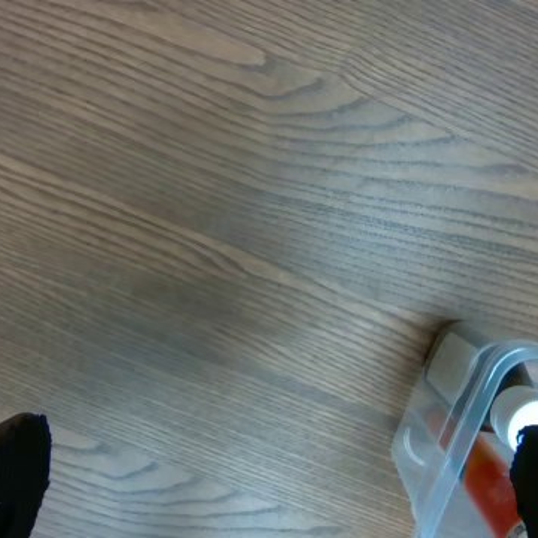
side shift to align with the container seen at (472,359) (cm; count right as positive) = +10
axial distance tip to the container seen at (472,359) (cm) = 14
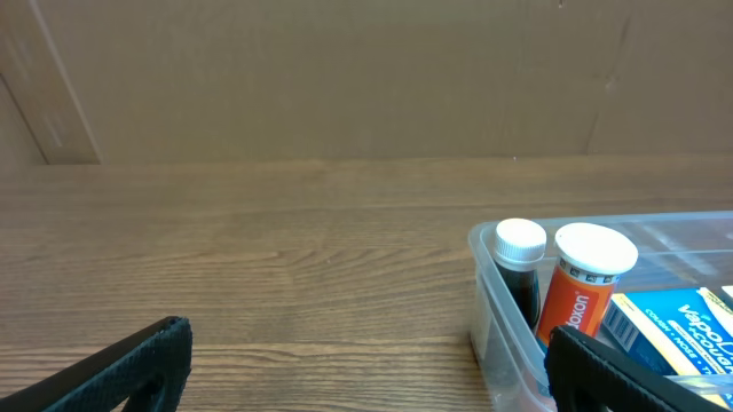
side shift to align with the container seen at (683,240) (cm; count right as positive) = +23
axial distance tip to the container seen at (683,240) (cm) = 16
